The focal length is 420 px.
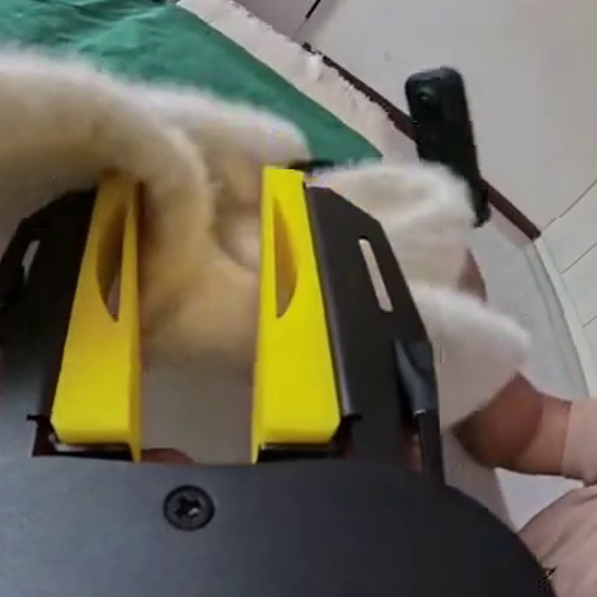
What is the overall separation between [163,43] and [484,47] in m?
2.109

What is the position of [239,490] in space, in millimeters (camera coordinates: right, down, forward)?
(-7, 27, 57)

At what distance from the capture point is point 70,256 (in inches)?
3.28

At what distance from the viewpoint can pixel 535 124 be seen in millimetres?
2267

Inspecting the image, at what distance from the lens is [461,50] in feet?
6.672

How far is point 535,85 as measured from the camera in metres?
2.108

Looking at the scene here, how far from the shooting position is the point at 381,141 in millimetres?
893

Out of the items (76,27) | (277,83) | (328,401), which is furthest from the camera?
(277,83)

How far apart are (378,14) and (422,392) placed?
244.2cm

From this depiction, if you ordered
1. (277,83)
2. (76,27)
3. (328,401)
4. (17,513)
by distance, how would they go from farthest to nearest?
(277,83), (76,27), (328,401), (17,513)

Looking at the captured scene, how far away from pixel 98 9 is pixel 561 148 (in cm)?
274.0

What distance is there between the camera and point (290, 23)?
2032 mm

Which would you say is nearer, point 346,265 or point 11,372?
point 11,372

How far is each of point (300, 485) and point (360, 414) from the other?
0.021 meters

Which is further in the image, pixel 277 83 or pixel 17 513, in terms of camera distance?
pixel 277 83

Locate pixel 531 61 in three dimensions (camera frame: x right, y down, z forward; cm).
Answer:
(140.9, -122.2, 201.9)

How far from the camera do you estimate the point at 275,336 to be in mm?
83

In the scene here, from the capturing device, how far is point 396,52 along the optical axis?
208.4 cm

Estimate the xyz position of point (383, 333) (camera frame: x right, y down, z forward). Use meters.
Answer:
(0.017, 0.007, 0.088)

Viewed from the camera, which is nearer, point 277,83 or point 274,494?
point 274,494

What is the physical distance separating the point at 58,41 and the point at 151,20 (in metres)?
0.241

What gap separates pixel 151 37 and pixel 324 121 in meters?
0.373

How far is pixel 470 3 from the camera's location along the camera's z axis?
72.93 inches
